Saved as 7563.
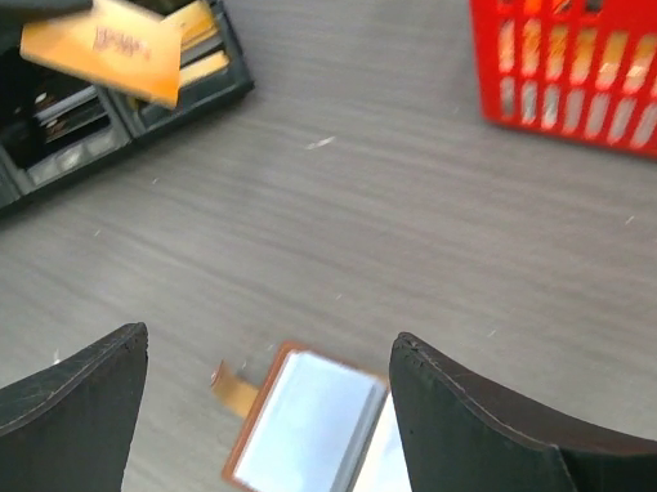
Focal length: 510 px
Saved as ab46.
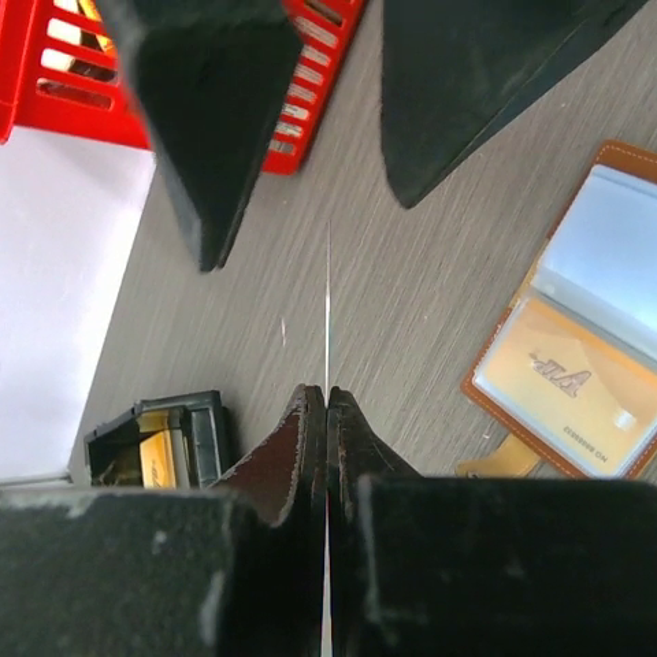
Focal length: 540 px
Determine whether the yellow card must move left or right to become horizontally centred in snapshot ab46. left
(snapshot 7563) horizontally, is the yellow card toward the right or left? left
